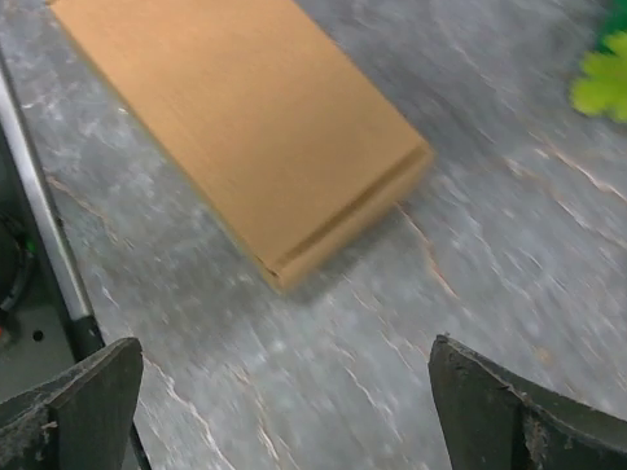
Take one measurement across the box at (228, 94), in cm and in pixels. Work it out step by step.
Actual size ≈ 9.1 cm
Edge pixels: (163, 148), (314, 24)
Apparent size = sqrt((314 - 163)^2 + (148 - 24)^2) = 195 px
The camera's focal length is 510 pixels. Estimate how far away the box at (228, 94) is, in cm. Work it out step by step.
Depth = focal length * actual size / apparent size = 510 * 9.1 / 195 = 23.8 cm
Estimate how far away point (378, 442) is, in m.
0.259
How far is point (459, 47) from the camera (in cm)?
27.6
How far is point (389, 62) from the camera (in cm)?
27.9
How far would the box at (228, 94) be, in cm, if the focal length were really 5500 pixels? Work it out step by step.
Depth = focal length * actual size / apparent size = 5500 * 9.1 / 195 = 256.7 cm
